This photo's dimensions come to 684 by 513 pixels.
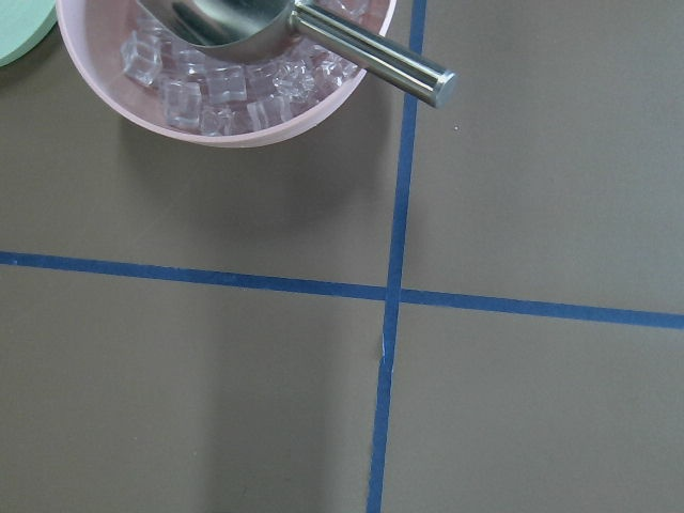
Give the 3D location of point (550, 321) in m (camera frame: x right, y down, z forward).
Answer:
(0.147, 0.047, 0.350)

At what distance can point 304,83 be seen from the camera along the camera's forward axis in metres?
0.31

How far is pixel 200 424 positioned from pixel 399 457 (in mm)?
146

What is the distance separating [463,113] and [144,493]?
1.192 feet

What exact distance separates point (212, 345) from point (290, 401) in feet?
0.23

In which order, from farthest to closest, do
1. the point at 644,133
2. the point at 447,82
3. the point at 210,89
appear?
the point at 644,133
the point at 210,89
the point at 447,82

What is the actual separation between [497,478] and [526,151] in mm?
233

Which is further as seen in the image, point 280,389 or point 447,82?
point 280,389

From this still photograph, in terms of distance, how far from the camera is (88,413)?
14.48 inches

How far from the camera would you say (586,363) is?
346 mm

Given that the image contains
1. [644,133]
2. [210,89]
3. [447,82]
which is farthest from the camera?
[644,133]

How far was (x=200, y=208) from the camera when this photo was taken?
37.1 centimetres

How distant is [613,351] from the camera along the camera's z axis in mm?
346

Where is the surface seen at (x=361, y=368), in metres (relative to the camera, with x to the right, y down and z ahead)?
(0.013, 0.082, 0.356)

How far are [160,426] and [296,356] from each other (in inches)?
4.46

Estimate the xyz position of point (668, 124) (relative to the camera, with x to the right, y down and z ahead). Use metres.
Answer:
(0.233, -0.093, 0.352)

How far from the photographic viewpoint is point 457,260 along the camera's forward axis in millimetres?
356

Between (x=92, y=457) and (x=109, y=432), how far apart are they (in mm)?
23

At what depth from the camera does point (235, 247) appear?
368 mm

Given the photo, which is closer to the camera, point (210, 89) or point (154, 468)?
point (210, 89)

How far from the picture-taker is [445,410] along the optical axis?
35.1 centimetres

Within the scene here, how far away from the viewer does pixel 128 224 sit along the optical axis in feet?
1.23
